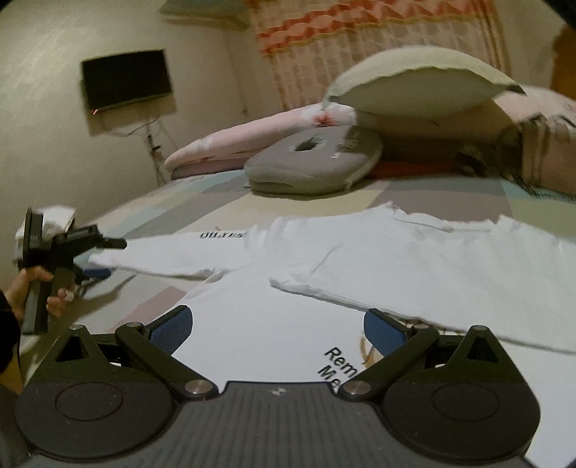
distance camera the grey cushion at pixel column 317, row 158
Give it in inches.

21.3

Any idea how far the grey cushion at pixel column 317, row 158 is from the surface at column 140, row 257? Give it in inches.

16.1

Check whether the surface at column 140, row 257 lies at a greater depth than the shirt at pixel column 274, row 324.

yes

Can you tell how far the surface at column 289, row 402 is from the camera? Give it in inches.

2.1

